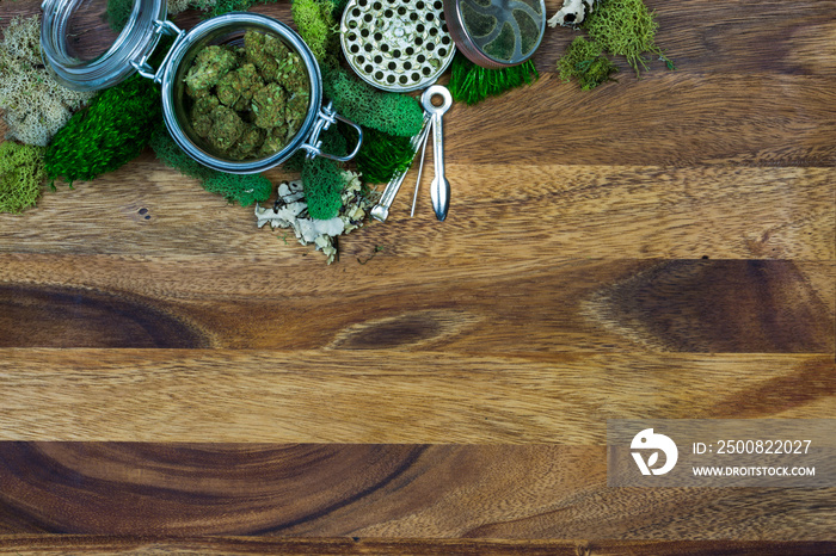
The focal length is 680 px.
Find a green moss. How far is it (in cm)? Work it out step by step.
Pixel: (209, 175)
Opposite edges: (151, 143), (266, 199)
Span in pixels = √((266 - 151)² + (199 - 143)²) = 128 px
Actual span ≈ 6.1 cm
Depth = focal length × actual span / span in pixels = 680 × 6.1 / 128 = 32.4 cm
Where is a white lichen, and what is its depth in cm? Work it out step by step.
Pixel: (312, 227)
Opposite edges: (256, 217), (367, 211)
Span in pixels = √((367 - 256)² + (217 - 211)²) = 111 px
Actual span ≈ 5.3 cm
Depth = focal length × actual span / span in pixels = 680 × 5.3 / 111 = 32.5 cm
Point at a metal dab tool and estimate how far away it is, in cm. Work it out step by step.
Pixel: (438, 148)
Opposite edges: (436, 85), (441, 221)
Span in pixels = √((441 - 436)² + (221 - 85)²) = 136 px
Actual span ≈ 6.6 cm
Depth = focal length × actual span / span in pixels = 680 × 6.6 / 136 = 33.0 cm
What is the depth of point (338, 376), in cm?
33.6
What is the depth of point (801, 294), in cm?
33.8
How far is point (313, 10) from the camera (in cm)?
31.9
